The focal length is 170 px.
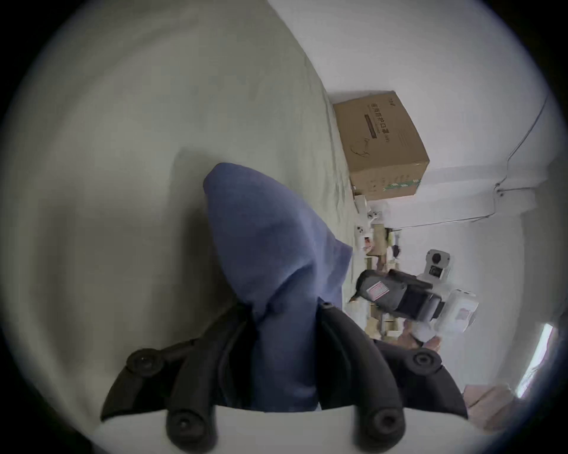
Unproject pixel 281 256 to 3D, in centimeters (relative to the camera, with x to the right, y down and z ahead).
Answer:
(-0.2, 1.6, 9.0)

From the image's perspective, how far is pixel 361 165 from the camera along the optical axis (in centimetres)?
82.6

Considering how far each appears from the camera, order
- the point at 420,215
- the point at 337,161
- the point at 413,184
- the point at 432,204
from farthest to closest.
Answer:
the point at 420,215 → the point at 432,204 → the point at 413,184 → the point at 337,161

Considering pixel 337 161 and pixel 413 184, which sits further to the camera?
pixel 413 184

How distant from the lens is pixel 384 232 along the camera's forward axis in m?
1.65

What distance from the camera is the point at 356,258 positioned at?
683 mm

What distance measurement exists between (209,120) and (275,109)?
0.13 metres

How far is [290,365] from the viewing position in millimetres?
63

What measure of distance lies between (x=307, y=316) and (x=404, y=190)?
1.29 m

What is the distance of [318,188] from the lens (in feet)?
0.98

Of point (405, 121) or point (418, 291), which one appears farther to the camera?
point (405, 121)

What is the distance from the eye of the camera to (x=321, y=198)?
305mm

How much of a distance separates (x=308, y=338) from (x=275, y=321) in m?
0.02

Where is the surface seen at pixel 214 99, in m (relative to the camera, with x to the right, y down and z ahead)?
(-0.055, -0.103, 0.101)

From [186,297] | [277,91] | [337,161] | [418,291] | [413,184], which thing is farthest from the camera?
[413,184]

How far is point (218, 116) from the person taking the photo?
10.5 centimetres

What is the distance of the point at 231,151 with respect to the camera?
11.8 cm

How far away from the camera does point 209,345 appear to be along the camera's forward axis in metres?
0.05

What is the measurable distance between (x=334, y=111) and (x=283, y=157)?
991 mm

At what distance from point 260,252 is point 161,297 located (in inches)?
2.31

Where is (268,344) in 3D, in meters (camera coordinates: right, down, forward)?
(-0.008, 0.058, 0.070)

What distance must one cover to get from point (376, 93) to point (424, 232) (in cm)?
259.7

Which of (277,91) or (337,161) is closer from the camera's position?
(277,91)
